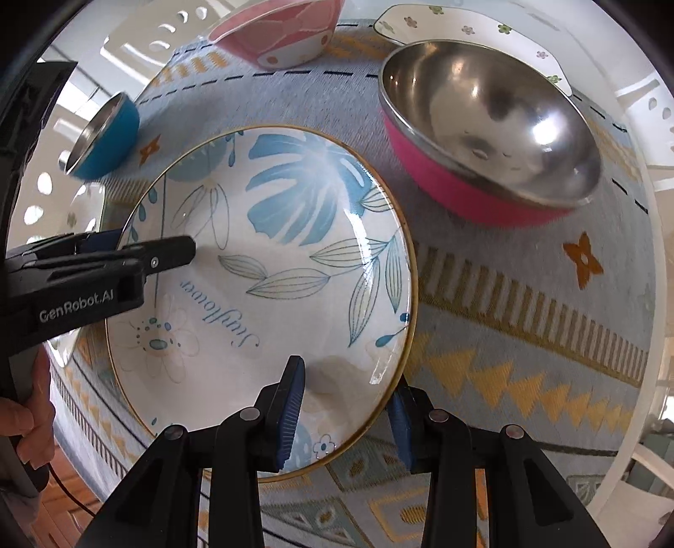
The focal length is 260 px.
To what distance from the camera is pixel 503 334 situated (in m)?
0.117

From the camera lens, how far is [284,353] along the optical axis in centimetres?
12.8

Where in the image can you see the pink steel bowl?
(497,139)

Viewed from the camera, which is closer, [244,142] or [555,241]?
[555,241]

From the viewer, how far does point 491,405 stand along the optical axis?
0.372ft

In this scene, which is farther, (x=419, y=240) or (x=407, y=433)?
(x=419, y=240)

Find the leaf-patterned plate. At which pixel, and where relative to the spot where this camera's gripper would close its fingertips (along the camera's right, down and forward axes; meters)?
(269, 269), offset (-0.039, -0.051, 0.008)

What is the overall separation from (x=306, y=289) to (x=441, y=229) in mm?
79

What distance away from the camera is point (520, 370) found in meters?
0.112

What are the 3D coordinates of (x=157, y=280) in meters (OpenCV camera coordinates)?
(-0.125, -0.011, 0.147)

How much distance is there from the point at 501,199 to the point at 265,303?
12.2 cm

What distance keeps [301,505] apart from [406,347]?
0.130m

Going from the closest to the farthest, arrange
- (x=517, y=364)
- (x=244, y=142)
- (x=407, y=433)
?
(x=407, y=433)
(x=517, y=364)
(x=244, y=142)

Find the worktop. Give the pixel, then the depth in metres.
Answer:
[526, 320], 0.115 metres

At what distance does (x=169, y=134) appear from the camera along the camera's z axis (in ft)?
0.671

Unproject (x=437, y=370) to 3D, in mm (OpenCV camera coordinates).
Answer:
(50, 37, 123)

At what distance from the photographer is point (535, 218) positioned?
3.19 inches

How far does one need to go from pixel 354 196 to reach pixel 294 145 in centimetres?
5.0

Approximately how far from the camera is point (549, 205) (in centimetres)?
6.6

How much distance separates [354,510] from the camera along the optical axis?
0.122 metres
